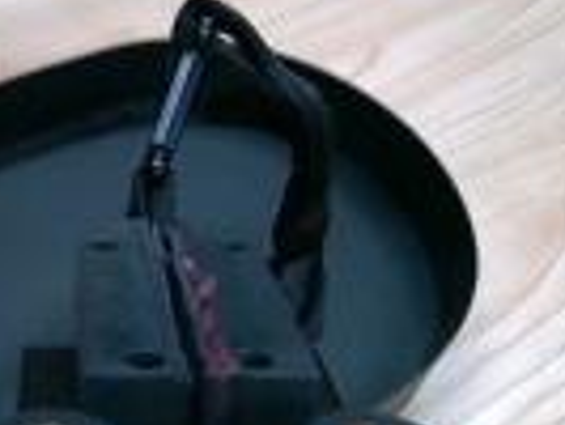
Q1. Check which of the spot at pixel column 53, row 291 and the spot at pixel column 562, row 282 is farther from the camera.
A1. The spot at pixel column 562, row 282 is further away.

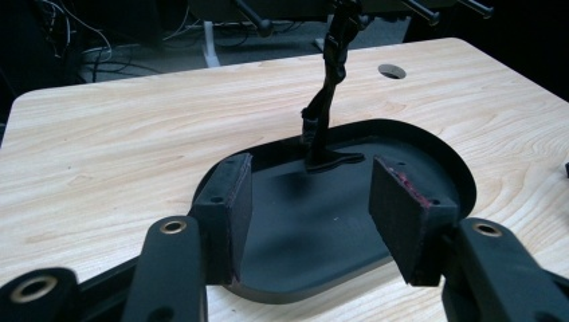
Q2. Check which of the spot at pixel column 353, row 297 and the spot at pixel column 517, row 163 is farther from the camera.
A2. The spot at pixel column 517, row 163 is further away.

